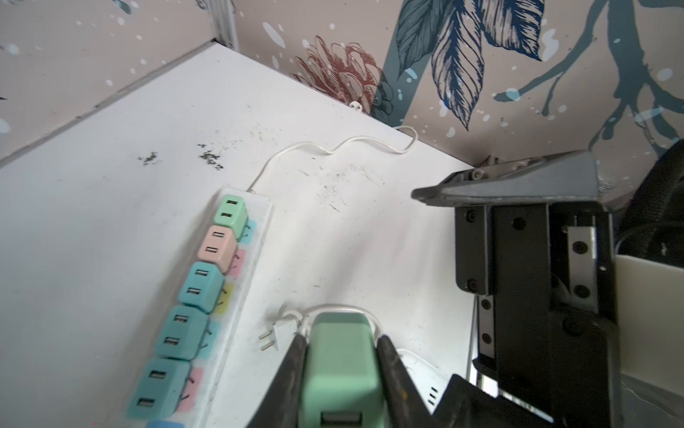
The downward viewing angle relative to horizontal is 57 deg.
